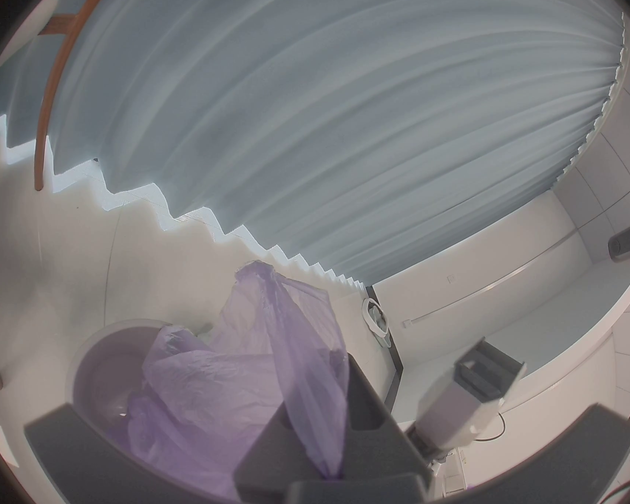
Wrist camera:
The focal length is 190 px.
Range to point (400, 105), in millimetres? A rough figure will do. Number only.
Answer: 433
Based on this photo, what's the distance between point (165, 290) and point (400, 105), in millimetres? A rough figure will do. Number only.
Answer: 820
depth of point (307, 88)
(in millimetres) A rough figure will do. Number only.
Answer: 337
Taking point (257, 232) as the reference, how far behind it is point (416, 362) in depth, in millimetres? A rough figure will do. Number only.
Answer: 986
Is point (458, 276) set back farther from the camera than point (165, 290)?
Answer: yes
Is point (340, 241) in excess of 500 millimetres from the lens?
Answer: yes
